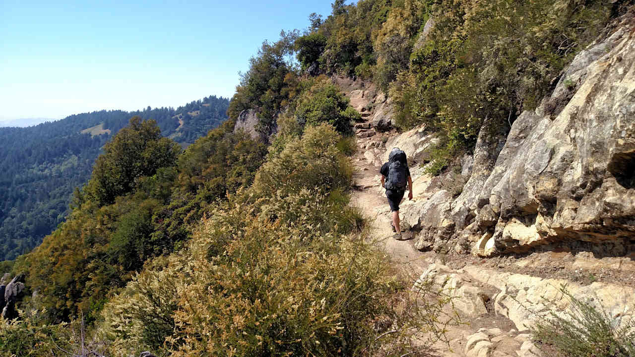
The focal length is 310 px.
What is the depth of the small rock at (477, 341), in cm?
295.4
